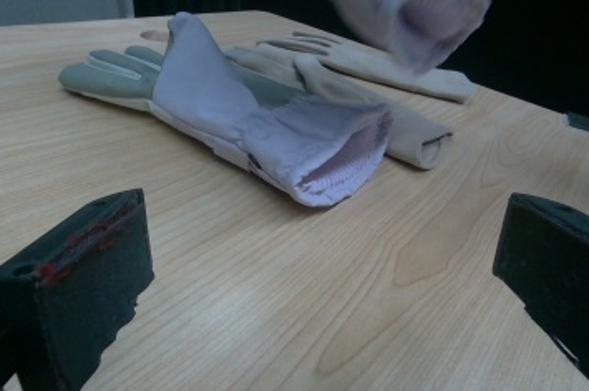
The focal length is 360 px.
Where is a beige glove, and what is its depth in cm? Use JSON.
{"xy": [442, 83], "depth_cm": 39.1}
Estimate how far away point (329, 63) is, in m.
0.396
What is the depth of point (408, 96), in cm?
37.6
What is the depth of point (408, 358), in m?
0.139
